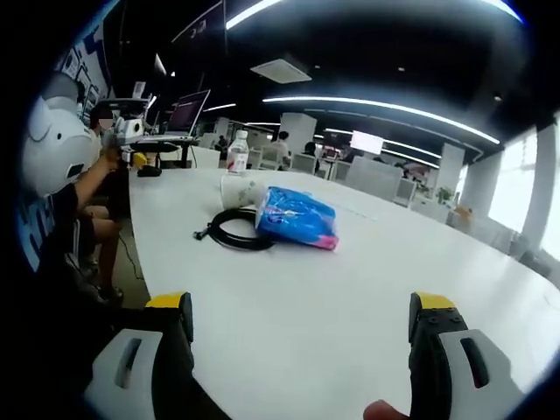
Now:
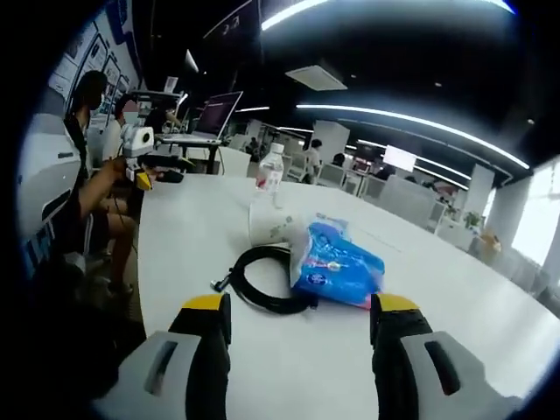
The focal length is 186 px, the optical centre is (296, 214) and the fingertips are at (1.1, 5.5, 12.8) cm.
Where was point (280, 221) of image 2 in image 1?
[245, 185]
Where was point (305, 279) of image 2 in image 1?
[265, 219]
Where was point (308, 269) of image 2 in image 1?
[268, 215]
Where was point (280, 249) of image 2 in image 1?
[248, 211]
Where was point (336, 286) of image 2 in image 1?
[291, 225]
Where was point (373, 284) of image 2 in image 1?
[326, 228]
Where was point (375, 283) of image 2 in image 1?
[328, 227]
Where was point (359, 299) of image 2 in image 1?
[313, 238]
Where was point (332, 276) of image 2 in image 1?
[288, 218]
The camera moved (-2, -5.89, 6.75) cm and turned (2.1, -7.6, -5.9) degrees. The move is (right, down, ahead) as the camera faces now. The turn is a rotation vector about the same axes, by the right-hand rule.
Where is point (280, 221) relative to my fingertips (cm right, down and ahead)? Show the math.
Same point in image 1: (245, 185)
Lens distortion: small
Without the rotation = (245, 185) rotated by (-2.1, 7.6, 5.9) degrees = (274, 189)
Parallax in y = 189 - 221 = -32 px
Pixels from centre = 189 - 214 = -25 px
Depth = (focal length · move down - pixels from centre · move ahead) / parallax = (186 · (-5.89) - (-25) · 6.75) / (-32) = (-1095.54 - (-168.75)) / (-32) = -926.79 / (-32) = 29.0 cm
Right of the camera = (x - centre x) · depth / focal length = (280 - 296) · 29.0 / 186 = -2.5 cm
Down from the camera = (y - centre y) · depth / focal length = (221 - 214) · 29.0 / 186 = 1.1 cm
Offset = (right, down, depth) - fingertips = (-2.5, 1.1, 29.0) - (1.1, 5.5, 12.8) = (-3.6, -4.4, 16.2) cm
Would the fingertips close on that exact spot? no
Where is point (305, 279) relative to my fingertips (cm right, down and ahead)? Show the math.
Same point in image 1: (265, 219)
Lens distortion: small
Without the rotation = (265, 219) rotated by (-2.1, 7.6, 5.9) degrees = (289, 224)
Parallax in y = 224 - 279 = -55 px
Pixels from centre = 224 - 214 = 10 px
Depth = (focal length · move down - pixels from centre · move ahead) / parallax = (186 · (-5.89) - 10 · 6.75) / (-55) = (-1095.54 - 67.5) / (-55) = -1163.04 / (-55) = 21.1 cm
Right of the camera ≈ 1.2 cm
Down from the camera ≈ 7.8 cm
Offset = (right, down, depth) - fingertips = (1.2, 7.8, 21.1) - (1.1, 5.5, 12.8) = (0.1, 2.3, 8.3) cm
Would the fingertips close on that exact spot? no
